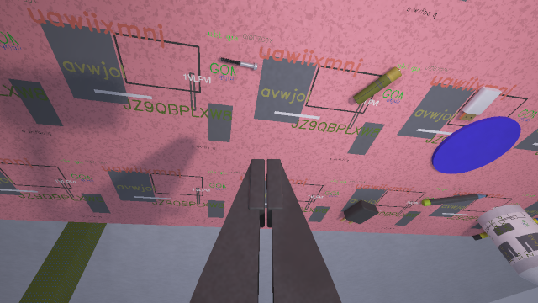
Q: How far ahead, along the approach direction, is the plug seen at x=360, y=212 from the gripper fingers?
A: 11 cm
Q: How far ahead, along the approach direction, is the bolt from the gripper fingers?
A: 11 cm
Q: How far ahead, along the approach direction, is the plug seen at x=479, y=103 from the gripper fingers?
A: 12 cm
Q: How far ahead, along the approach direction, is the pen seen at x=452, y=199 from the gripper fingers?
A: 12 cm
Q: How far ahead, along the approach direction, is the battery from the gripper fingers?
A: 12 cm
